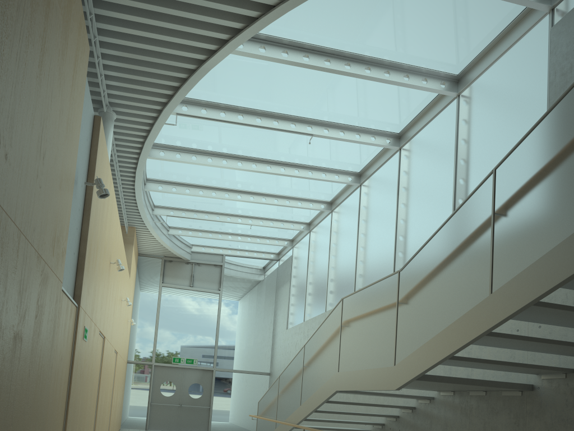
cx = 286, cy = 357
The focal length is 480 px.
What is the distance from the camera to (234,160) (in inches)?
376

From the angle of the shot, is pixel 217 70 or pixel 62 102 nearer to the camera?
pixel 62 102

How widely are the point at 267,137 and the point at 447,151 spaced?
131 inches

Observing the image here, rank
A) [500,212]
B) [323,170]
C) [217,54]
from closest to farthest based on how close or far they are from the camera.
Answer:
1. [500,212]
2. [217,54]
3. [323,170]

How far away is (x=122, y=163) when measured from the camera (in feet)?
28.9

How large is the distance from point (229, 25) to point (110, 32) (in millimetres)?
1411

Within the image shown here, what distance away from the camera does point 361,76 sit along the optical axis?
6.61m

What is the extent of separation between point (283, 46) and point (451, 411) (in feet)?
17.5

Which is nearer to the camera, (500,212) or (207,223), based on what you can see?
(500,212)

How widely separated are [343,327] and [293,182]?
573 cm

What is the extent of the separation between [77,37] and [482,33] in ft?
16.7

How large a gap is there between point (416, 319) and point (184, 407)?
12.2m

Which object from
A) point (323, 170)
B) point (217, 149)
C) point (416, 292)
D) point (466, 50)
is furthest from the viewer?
point (323, 170)

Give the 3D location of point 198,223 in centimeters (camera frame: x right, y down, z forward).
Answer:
(-257, -389, 1378)

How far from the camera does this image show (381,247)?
9.04 meters

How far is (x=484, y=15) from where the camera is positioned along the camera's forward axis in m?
5.77

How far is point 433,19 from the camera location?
5835 mm

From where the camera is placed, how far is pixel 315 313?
12408 mm

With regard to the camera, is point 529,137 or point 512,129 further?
point 512,129

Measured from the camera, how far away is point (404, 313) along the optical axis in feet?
15.7

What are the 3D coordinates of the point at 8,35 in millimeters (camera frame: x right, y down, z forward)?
(-1273, -1474, 2178)

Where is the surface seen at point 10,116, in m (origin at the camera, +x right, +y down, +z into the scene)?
(-1.34, -1.17, 2.30)

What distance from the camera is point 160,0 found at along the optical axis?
502cm
